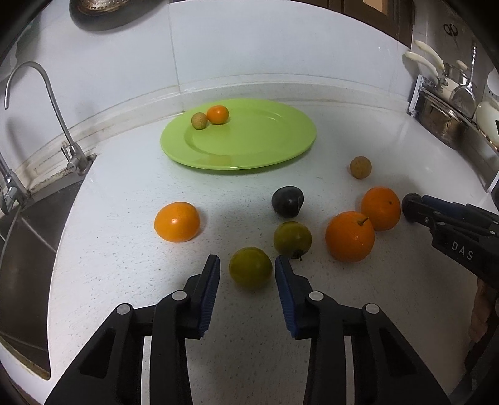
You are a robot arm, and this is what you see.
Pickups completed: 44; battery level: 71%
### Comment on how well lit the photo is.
The photo is brightly and fairly evenly lit, so the items on the counter are easy to see.

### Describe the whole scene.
A white kitchen counter holds a green plate with two small round items on it, and more round fruit in orange, green, brown and black lies loose in front of it. A metal sink with a curved faucet is on the left, and a dish rack with kitchenware is on the right. Black gripper fingers reach in from the bottom, and another black gripper is visible at the right edge.

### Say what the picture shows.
The picture shows black robot grippers over a white kitchen counter with assorted round fruit and a green plate.

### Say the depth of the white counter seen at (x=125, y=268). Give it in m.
0.137 meters.

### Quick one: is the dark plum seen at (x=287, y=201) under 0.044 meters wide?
Yes.

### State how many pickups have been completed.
44 pickups have been completed.

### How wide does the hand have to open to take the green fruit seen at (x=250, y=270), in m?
0.028 meters.

